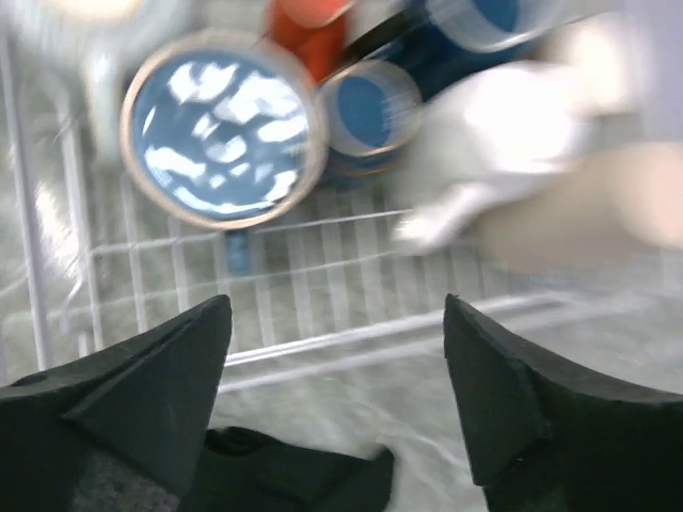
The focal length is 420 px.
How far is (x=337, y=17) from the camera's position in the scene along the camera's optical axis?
0.261 meters

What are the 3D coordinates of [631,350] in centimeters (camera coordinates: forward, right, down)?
(43.4, 29.4, 10.1)

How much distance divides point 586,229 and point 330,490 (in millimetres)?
269

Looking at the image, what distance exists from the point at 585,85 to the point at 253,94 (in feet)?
0.704

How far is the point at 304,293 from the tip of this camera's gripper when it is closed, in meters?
0.203

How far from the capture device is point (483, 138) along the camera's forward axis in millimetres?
220

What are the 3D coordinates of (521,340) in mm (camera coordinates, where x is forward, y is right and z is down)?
(100, 41, 21)

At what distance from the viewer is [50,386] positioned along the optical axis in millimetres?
69

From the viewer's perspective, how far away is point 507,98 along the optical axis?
0.223 m

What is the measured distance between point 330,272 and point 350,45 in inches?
6.84

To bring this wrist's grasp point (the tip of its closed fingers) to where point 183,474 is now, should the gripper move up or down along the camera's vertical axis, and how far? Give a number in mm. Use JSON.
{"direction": "down", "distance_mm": 38}

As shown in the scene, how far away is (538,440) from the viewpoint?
0.234 ft

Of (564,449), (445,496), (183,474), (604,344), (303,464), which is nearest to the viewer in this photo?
(564,449)

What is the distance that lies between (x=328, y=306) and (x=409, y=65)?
195 mm

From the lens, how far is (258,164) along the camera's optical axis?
0.713 ft

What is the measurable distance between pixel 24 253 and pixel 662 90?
0.594 meters

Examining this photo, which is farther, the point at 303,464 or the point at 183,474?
the point at 303,464

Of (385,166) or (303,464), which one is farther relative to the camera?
(303,464)

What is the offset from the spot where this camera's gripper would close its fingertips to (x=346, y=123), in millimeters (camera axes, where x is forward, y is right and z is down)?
(84, 3, -91)

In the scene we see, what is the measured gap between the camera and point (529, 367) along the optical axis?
3.27 inches

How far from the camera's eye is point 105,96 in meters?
0.209

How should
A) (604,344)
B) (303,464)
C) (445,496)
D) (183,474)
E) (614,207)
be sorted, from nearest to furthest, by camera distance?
(183,474) < (614,207) < (303,464) < (445,496) < (604,344)

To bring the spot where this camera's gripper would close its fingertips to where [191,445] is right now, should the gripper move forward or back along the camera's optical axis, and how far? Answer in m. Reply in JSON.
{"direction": "back", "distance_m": 0.037}

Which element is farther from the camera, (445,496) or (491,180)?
(445,496)

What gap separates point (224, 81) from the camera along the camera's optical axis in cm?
21.2

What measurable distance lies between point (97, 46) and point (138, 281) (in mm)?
172

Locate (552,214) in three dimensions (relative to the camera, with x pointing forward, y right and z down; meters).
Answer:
(0.258, 0.125, -0.024)
